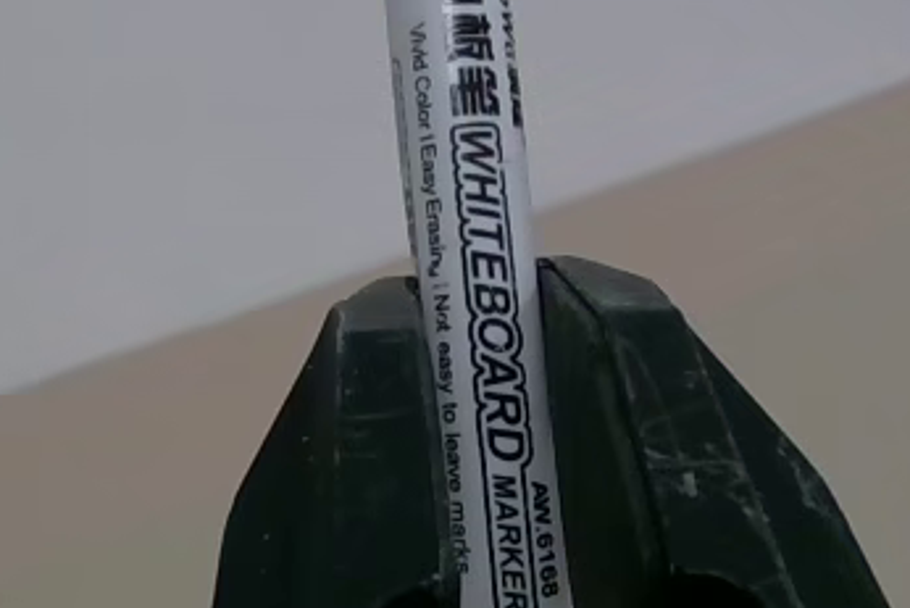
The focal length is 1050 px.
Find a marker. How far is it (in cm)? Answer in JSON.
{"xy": [461, 214], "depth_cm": 9.5}
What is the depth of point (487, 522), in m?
0.088
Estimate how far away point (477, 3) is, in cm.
9.8
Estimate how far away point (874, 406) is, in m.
0.410
